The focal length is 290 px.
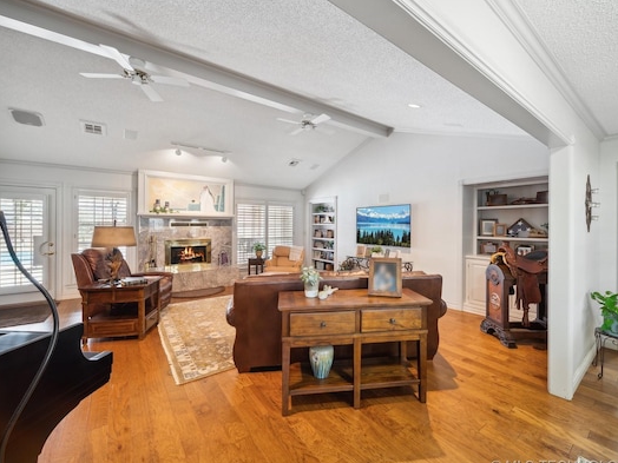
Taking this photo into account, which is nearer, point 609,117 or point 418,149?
point 609,117

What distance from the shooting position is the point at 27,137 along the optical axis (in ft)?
15.1

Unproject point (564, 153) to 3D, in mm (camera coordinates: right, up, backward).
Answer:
(1994, 606, -2116)

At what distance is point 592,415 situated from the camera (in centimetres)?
195

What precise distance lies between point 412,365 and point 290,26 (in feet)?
9.55

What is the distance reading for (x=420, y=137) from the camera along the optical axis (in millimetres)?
5053

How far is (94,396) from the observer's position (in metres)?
2.40

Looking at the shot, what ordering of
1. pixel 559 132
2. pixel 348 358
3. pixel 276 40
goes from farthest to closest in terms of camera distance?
pixel 348 358 > pixel 276 40 > pixel 559 132

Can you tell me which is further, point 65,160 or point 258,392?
point 65,160

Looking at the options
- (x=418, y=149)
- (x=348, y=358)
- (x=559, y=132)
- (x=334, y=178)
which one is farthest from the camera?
(x=334, y=178)

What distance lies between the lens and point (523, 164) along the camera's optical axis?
3.75 metres

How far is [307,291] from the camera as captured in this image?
7.61 ft

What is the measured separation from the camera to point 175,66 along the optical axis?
3073 mm

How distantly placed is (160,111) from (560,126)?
4620mm

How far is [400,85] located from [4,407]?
313 cm

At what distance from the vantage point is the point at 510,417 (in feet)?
6.45

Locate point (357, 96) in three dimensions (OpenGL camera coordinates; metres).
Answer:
(0.56, 1.51, -3.20)

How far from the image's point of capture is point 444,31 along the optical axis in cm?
99

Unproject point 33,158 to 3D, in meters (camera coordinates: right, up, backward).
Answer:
(-4.49, 1.21, -5.12)

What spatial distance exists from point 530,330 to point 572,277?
1.47m

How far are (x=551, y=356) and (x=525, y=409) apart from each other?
51cm

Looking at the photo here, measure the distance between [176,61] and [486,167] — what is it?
13.8 feet

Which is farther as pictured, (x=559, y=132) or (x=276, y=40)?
(x=276, y=40)
